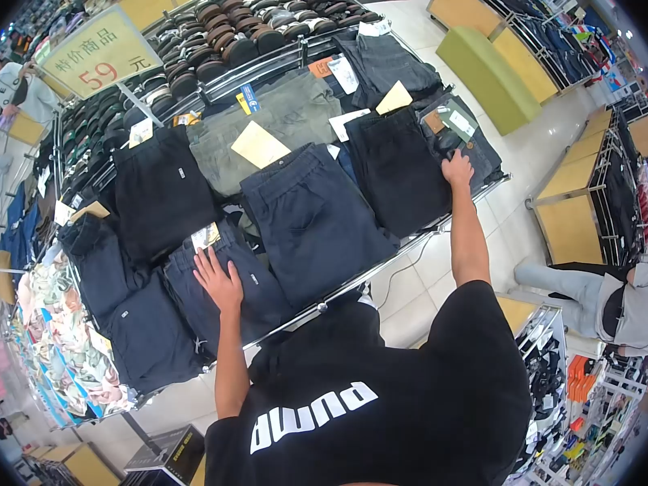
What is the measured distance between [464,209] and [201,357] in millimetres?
745

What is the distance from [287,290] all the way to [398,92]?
0.60 m

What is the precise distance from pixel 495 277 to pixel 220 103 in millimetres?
1946

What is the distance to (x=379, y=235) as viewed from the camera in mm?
625

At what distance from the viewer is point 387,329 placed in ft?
4.83

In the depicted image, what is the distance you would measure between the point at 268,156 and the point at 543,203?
2.10 m

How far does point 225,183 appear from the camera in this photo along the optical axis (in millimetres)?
587

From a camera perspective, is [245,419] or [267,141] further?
[267,141]

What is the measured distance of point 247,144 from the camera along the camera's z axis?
0.50 m

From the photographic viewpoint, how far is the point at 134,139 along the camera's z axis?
49.0 cm

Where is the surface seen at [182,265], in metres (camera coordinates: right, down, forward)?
(-0.358, 0.058, 0.555)

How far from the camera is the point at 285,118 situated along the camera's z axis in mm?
578

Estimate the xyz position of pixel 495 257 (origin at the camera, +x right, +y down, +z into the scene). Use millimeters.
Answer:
(1241, 106, 1484)

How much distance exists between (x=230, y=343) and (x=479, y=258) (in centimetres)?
51.5

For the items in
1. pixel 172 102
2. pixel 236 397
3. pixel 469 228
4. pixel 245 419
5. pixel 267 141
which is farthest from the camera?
pixel 172 102

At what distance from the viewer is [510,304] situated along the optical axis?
4.541ft

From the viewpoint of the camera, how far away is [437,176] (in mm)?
642

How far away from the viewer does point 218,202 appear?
0.67 m

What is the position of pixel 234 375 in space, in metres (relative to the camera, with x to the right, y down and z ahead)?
(-0.169, 0.252, 0.402)

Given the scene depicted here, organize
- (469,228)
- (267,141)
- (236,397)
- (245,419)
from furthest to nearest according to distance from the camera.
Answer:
1. (267,141)
2. (469,228)
3. (236,397)
4. (245,419)

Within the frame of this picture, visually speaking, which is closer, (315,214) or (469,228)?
(469,228)

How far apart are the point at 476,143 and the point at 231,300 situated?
33.40 inches
